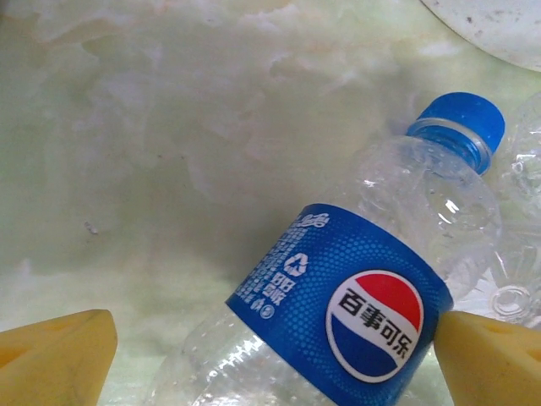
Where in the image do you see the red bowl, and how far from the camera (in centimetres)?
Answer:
This image doesn't seem to have a red bowl in it.
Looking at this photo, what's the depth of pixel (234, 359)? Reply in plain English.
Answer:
Estimated at 8.0 cm.
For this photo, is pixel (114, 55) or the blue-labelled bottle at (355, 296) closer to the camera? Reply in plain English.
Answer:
Should be the blue-labelled bottle at (355, 296).
